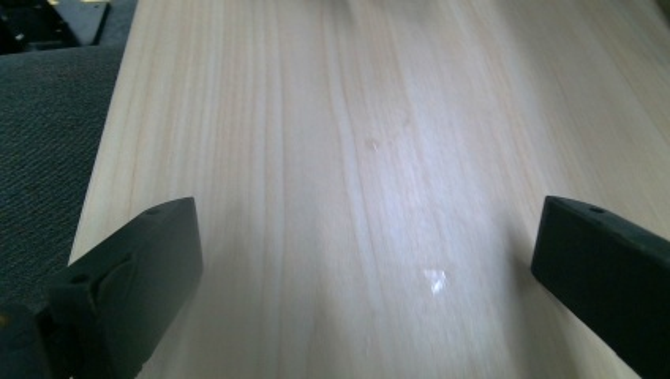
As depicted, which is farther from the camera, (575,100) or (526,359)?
(575,100)

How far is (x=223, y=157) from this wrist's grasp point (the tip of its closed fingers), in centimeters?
4.8

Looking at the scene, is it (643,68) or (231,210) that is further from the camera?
(643,68)

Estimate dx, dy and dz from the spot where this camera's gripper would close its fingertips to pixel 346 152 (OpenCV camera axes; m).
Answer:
(-0.005, -0.019, 0.001)

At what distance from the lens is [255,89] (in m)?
0.126

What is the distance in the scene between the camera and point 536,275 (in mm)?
91

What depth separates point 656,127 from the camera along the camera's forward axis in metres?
0.118

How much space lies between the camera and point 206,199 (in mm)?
106

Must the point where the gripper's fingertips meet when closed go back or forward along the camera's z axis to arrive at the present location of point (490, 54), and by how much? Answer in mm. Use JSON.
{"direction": "forward", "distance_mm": 22}

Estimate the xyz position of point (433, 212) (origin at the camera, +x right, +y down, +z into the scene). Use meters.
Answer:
(0.030, 0.007, 0.103)

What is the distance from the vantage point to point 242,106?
12.2 centimetres

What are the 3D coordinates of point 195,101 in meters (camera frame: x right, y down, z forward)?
(-0.050, -0.032, 0.124)

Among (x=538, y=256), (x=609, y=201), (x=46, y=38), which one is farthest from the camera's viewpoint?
(x=46, y=38)

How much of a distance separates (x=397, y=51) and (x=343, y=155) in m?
0.053

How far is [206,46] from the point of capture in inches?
5.40

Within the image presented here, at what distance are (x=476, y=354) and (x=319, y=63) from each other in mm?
109

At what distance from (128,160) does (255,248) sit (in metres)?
0.054

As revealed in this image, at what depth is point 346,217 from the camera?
4.05 inches

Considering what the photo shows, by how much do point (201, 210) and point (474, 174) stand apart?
8.6cm

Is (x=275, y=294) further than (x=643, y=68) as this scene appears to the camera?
No

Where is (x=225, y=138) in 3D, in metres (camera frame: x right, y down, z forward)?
(-0.037, -0.017, 0.116)

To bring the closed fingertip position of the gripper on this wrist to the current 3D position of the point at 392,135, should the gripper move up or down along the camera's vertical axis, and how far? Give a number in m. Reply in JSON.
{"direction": "up", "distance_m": 0.025}

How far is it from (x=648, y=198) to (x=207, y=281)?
13.4cm

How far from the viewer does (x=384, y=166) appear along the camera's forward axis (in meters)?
0.111

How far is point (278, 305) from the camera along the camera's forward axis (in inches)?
3.59

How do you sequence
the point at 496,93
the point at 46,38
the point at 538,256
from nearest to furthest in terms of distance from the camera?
the point at 538,256 → the point at 496,93 → the point at 46,38

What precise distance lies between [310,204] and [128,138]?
0.068 metres
